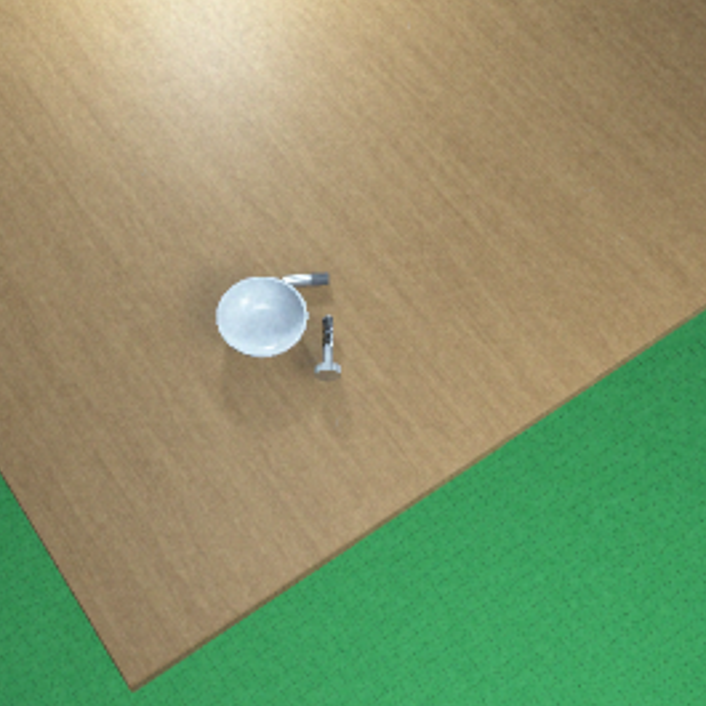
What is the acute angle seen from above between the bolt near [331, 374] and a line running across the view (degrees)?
90
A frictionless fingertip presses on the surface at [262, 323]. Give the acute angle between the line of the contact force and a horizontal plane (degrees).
90
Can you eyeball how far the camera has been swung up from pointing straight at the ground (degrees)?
27
